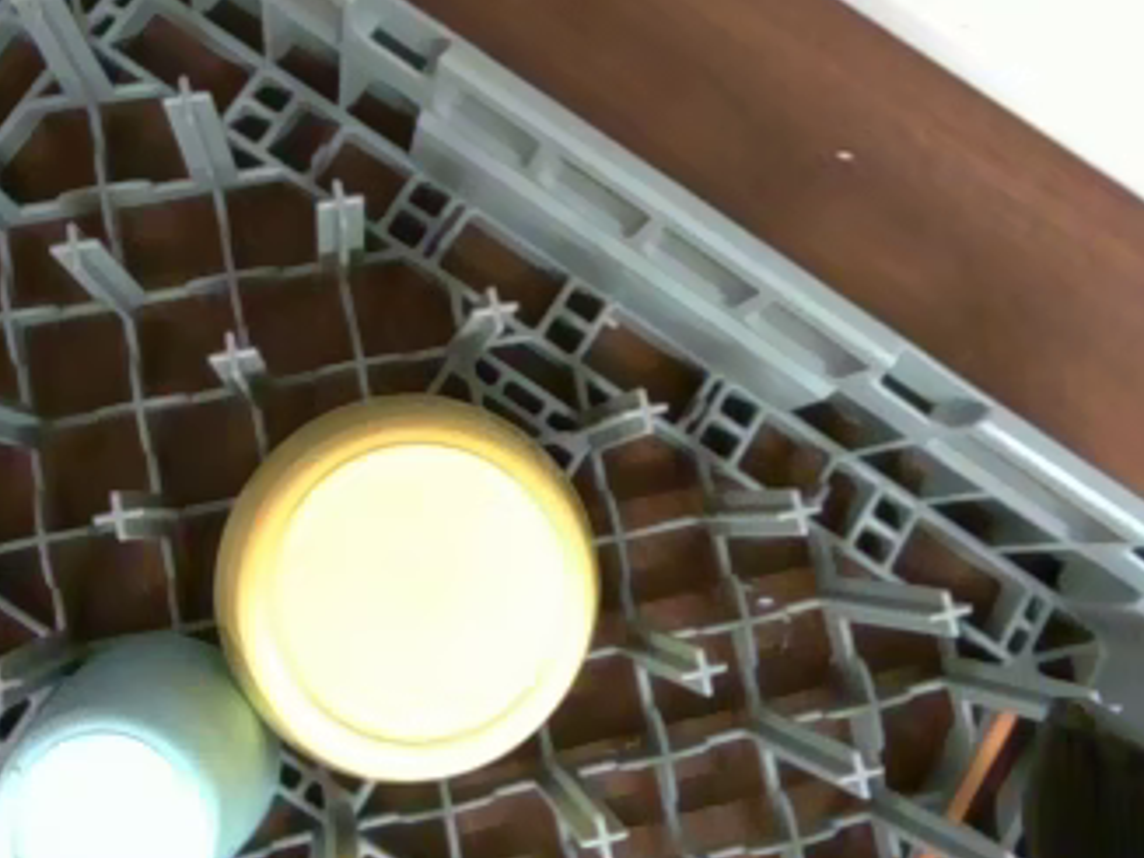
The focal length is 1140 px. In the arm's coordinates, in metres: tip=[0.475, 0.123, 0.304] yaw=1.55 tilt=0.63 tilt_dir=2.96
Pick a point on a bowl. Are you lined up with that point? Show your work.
Bowl: at (404, 586)
Spot straight below the gripper: (377, 623)
Error right in the image ≈ 0.007 m
Error up in the image ≈ 0.010 m
Image right, in the arm's axes = (cos(yaw), sin(yaw)) = (cos(1.55), sin(1.55)) = (0.021, 1.000)
Image up, in the arm's axes = (-sin(yaw), cos(yaw)) = (-1.000, 0.021)
Move = error right * image right + error up * image up = 0.007 * (0.021, 1.000) + 0.010 * (-1.000, 0.021) = (-0.010, 0.007) m
Target = tip + move = (0.475, 0.123) + (-0.010, 0.007) = (0.465, 0.130) m
Length of the move = sqrt((-0.010)^2 + 0.007^2) = 0.012 m
Lined up (within 0.02 m)? 0.012 < 0.02, so yes
